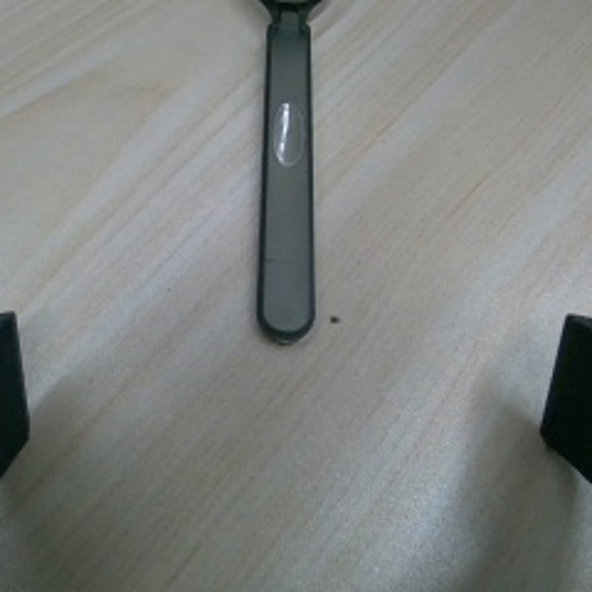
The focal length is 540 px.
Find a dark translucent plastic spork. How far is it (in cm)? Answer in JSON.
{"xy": [284, 297], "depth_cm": 10.7}
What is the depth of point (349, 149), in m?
0.127
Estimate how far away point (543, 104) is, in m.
0.134
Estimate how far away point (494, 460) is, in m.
0.097
